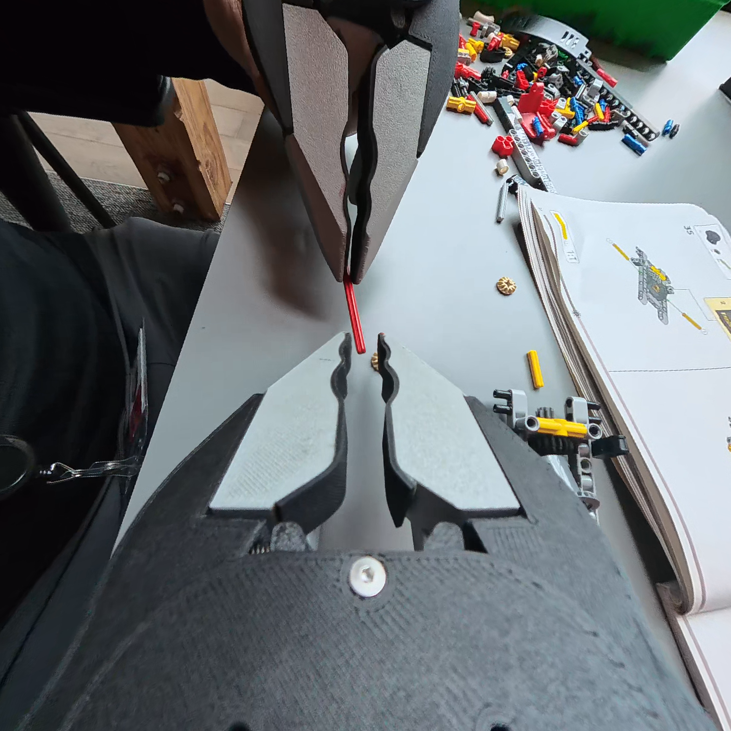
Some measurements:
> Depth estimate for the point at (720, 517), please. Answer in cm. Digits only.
15.7
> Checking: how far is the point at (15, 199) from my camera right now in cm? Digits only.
32.4
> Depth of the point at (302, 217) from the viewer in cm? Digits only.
20.3
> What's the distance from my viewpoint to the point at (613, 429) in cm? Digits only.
17.3
